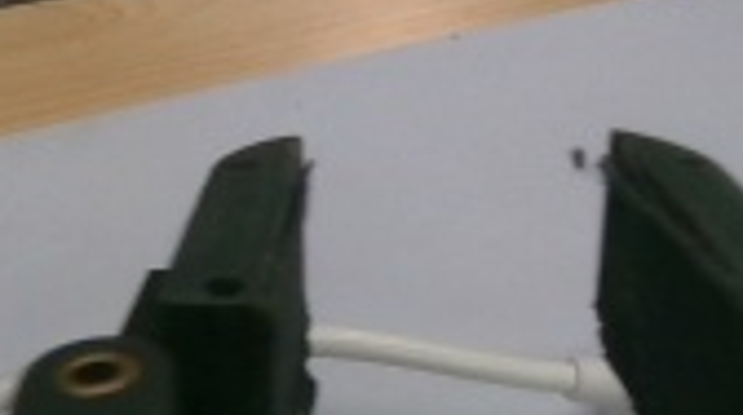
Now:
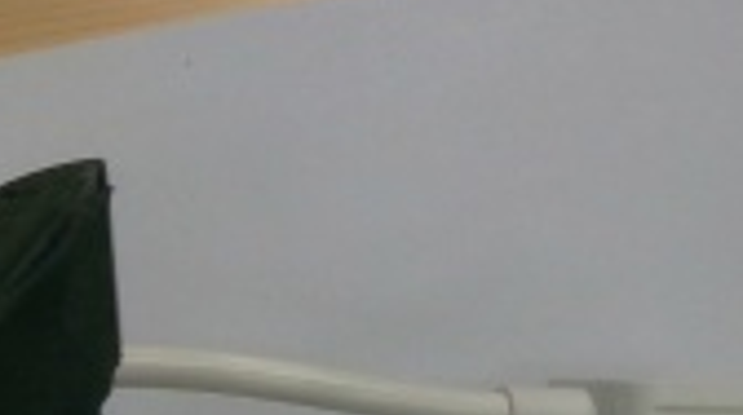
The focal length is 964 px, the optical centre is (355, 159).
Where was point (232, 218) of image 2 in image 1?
[344, 232]
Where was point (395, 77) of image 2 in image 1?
[470, 114]
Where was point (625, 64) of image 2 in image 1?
[666, 98]
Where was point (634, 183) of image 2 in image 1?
hidden
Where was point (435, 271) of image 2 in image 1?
[511, 273]
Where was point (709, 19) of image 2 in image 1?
[739, 57]
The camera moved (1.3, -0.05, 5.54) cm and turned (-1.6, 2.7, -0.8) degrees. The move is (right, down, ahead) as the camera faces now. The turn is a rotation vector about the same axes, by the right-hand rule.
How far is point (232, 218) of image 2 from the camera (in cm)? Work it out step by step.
Same point in image 1: (344, 232)
Lens distortion: small
Corrected for the turn = (344, 232) rotated by (1.6, -2.7, 0.8) degrees = (298, 205)
Disparity in x = 298 - 232 = 66 px
Pixels from centre = 298 - 355 = -57 px
Depth = (focal length · move right - pixels from centre · move ahead) / disparity = (964 · 1.3 - (-57) · 5.54) / 66 = (1253.2 - (-315.78)) / 66 = 1568.98 / 66 = 23.8 cm
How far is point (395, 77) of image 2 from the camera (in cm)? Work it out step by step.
Same point in image 1: (470, 114)
Lens distortion: small
Corrected for the turn = (470, 114) rotated by (1.6, -2.7, 0.8) degrees = (425, 89)
Disparity in x = 425 - 395 = 30 px
Pixels from centre = 425 - 355 = 70 px
Depth = (focal length · move right - pixels from centre · move ahead) / disparity = (964 · 1.3 - 70 · 5.54) / 30 = (1253.2 - 387.8) / 30 = 865.4 / 30 = 28.8 cm
